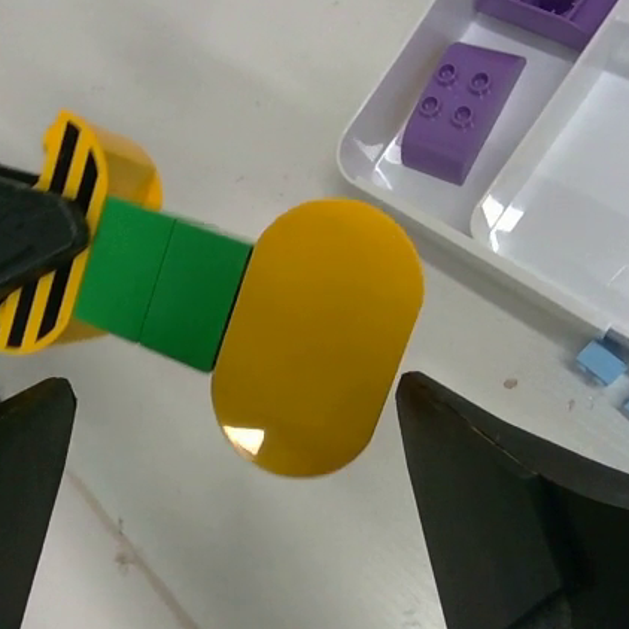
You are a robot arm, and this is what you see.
Q1. If the true camera distance of the green brick @ (203, 266) were mistakenly recorded as the distance of the purple brick @ (462, 102), would the recorded value for the purple brick @ (462, 102) be too low or too high?
A1. Too low

Q2. Suppose the gripper grabbed at its current spot and missed the purple brick @ (462, 102); from the camera's view, was the miss to the right or left of the purple brick @ (462, 102)?
A2. Left

Q3. If the green brick @ (203, 266) were exchanged with the purple brick @ (462, 102), would the green brick @ (203, 266) have to travel leftward in the camera's view?
A3. No

Q4. Treated as a south-up map, would the green brick @ (203, 266) lie to the south of the purple brick @ (462, 102)?
A4. No

Q5. Using screen coordinates where y increases downward, is the dy needed to move a cursor from the green brick @ (203, 266) to the purple brick @ (462, 102) negative or positive?
A5. Negative

